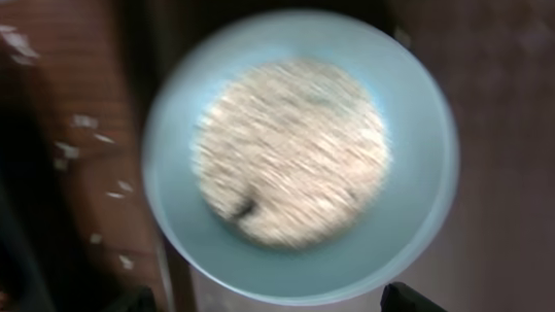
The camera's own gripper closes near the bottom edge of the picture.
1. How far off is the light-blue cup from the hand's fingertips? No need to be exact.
8cm
